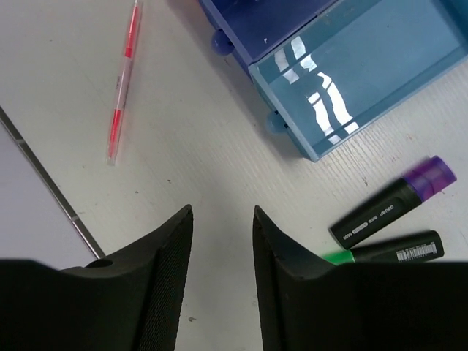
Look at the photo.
- Find: distance between gripper tips and the pink-red pen at [135, 18].
- approx 8.5 inches
